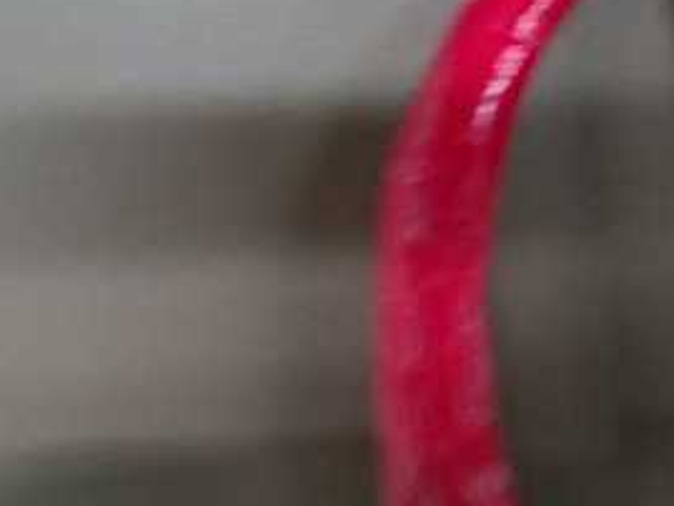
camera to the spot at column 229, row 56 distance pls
That's 0.185 meters.
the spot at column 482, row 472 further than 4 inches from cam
yes
